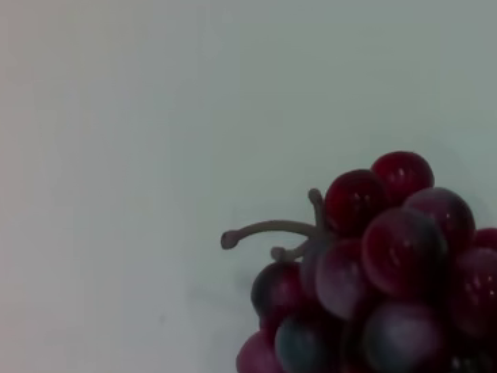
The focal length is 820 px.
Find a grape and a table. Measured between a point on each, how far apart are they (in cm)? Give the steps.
Grape: pixel (442, 346), depth ≈ 18.9 cm
Table: pixel (98, 94), depth ≈ 30.0 cm
Gap in the image plane ≈ 12.8 cm
Depth gap = 30.0 − 18.9 = 11.1 cm
Total distance = √(gap in the image plane² + depth gap²) = √(12.8² + 11.1²) = 16.9 cm
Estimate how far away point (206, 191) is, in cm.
27.5
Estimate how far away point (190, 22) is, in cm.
31.3
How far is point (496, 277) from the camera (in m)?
0.19
